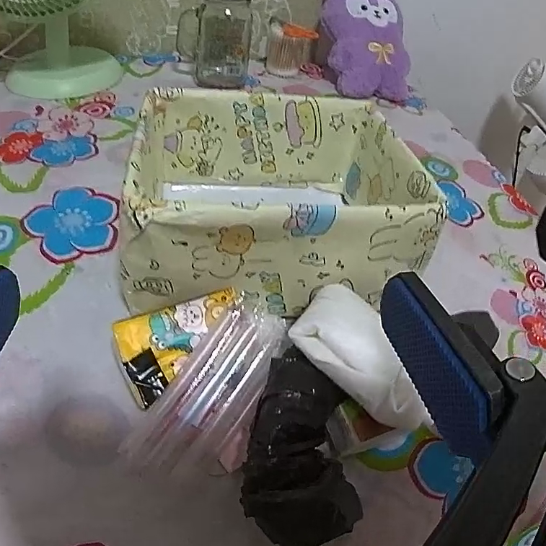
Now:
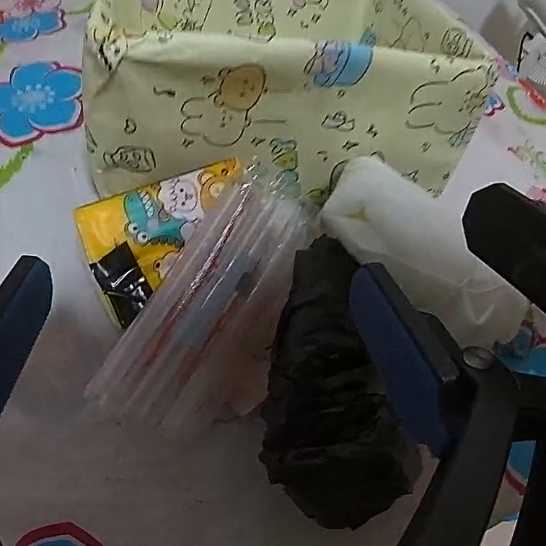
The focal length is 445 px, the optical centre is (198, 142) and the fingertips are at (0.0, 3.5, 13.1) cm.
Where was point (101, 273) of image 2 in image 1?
[131, 368]
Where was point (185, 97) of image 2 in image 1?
[195, 245]
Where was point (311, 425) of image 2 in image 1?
[275, 477]
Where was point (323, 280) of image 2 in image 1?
[289, 379]
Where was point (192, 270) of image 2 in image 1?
[195, 370]
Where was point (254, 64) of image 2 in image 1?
[244, 225]
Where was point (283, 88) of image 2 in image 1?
[268, 238]
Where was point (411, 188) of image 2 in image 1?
[362, 311]
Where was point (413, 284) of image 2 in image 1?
[352, 384]
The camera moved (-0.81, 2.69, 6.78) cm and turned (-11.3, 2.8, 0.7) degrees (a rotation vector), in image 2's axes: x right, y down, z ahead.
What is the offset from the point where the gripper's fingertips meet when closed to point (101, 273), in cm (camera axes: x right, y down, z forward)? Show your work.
Same point in image 1: (131, 368)
Lens distortion: too large to triangulate
Depth ≈ 16.3 cm
Right of the camera ≈ -3.7 cm
Down from the camera ≈ 5.0 cm
Offset = (right, down, depth) − fingertips = (-3.7, 5.0, 16.3) − (0.0, 3.5, 13.1) = (-3.7, 1.5, 3.2) cm
Would the fingertips close on that exact spot? no
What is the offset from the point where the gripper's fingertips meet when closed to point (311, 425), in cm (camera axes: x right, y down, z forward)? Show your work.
Same point in image 1: (275, 477)
Lens distortion: too large to triangulate
Depth ≈ 11.7 cm
Right of the camera ≈ 3.6 cm
Down from the camera ≈ 8.9 cm
Offset = (right, down, depth) − fingertips = (3.6, 8.9, 11.7) − (0.0, 3.5, 13.1) = (3.6, 5.4, -1.4) cm
Would the fingertips close on that exact spot? no
